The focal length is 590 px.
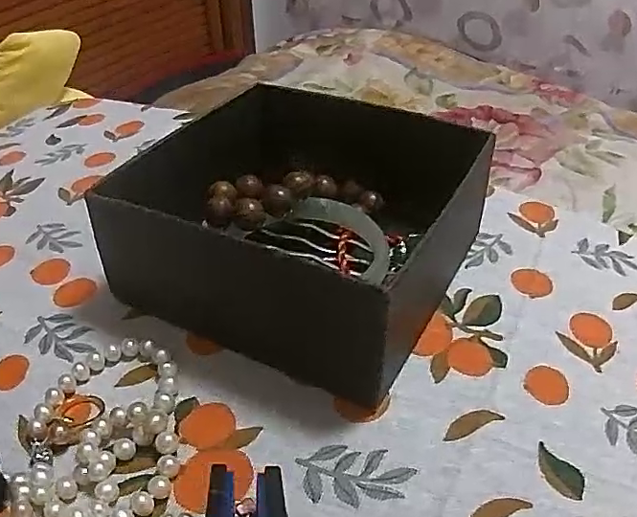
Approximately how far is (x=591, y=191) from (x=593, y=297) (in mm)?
752

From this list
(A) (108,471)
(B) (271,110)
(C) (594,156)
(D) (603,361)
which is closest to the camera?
(A) (108,471)

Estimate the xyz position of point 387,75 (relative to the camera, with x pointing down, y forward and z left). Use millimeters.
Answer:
(-401, 1243, -155)

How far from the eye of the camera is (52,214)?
0.314 meters

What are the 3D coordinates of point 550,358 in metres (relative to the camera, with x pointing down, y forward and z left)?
(0.038, 0.226, -0.095)

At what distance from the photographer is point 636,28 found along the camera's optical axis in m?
1.657

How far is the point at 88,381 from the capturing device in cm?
21.5

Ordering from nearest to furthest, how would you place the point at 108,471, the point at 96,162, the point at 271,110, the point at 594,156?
the point at 108,471 < the point at 271,110 < the point at 96,162 < the point at 594,156

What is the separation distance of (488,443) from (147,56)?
3.732ft

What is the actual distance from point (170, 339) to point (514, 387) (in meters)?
0.138

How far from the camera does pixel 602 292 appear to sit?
26.0cm

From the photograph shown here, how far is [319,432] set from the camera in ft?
0.648

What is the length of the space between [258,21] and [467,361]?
2290 mm

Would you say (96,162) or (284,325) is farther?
(96,162)

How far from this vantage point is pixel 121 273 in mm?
236

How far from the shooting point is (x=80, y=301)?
0.831 ft

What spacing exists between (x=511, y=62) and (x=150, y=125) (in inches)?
72.97

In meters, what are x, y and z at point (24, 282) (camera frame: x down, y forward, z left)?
(0.009, 0.264, 0.143)

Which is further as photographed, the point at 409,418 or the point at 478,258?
the point at 478,258

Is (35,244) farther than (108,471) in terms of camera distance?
Yes

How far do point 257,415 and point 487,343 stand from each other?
0.098m

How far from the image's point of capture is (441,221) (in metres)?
0.204

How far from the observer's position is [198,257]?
203 mm
